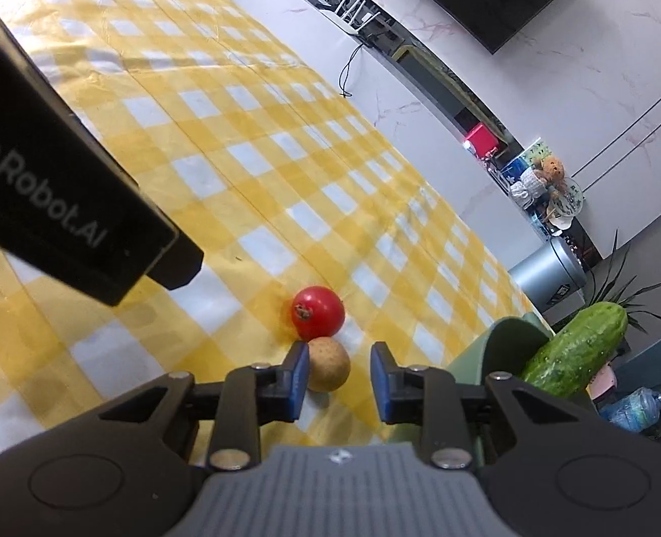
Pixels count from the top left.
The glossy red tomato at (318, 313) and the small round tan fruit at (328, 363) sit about 2.8 cm from each other.
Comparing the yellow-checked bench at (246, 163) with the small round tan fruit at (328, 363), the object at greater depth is the yellow-checked bench.
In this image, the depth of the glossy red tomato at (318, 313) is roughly 18.7 cm.
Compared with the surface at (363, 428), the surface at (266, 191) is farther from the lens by 6.5 cm.
